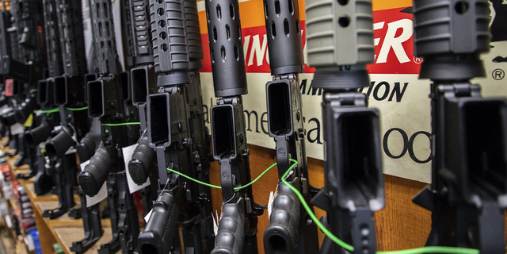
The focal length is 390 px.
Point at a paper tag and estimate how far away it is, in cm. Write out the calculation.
Pixel: (129, 178)
Edges: (127, 147), (136, 190)
Apparent size = sqrt((136 - 127)^2 + (190 - 147)^2) = 44 px
Actual size ≈ 8.4 cm
Depth = focal length * actual size / apparent size = 390 * 8.4 / 44 = 74.5 cm
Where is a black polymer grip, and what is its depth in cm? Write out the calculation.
Pixel: (97, 171)
Edges: (85, 193), (109, 147)
Apparent size = sqrt((109 - 85)^2 + (193 - 147)^2) = 52 px
Actual size ≈ 9.5 cm
Depth = focal length * actual size / apparent size = 390 * 9.5 / 52 = 71.2 cm
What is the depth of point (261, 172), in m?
0.773
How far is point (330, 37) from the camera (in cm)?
37.5
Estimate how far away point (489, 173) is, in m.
0.352
